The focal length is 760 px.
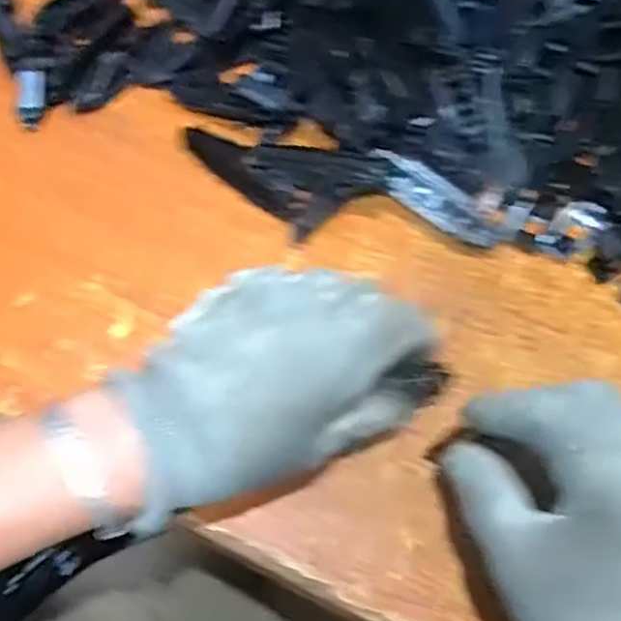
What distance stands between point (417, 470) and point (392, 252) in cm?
12.0

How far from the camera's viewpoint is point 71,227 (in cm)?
40.8

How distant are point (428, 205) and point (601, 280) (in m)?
0.099

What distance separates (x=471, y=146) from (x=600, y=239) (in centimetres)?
8.4

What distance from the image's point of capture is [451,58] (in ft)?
1.382

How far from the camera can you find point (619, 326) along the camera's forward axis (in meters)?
0.416

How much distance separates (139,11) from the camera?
0.468 m

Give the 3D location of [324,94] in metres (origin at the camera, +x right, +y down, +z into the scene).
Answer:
(0.006, -0.116, 0.428)

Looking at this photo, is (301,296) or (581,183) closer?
(301,296)

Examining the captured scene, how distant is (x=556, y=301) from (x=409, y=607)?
18.0 cm

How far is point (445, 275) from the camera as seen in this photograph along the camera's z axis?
418mm

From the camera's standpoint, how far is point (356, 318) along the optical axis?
31.3 cm

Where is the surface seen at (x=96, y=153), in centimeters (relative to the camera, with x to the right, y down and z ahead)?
(-12.4, -9.0, 43.3)

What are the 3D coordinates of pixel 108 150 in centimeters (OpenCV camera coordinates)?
(-11.7, -9.2, 43.5)

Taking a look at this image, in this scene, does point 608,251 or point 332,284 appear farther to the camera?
point 608,251

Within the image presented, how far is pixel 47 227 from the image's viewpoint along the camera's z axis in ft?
1.333

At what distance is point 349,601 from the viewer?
0.334m

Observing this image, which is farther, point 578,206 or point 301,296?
point 578,206

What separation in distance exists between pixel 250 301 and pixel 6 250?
0.161m

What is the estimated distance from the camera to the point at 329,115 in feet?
1.394

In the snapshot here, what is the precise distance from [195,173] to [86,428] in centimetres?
18.6
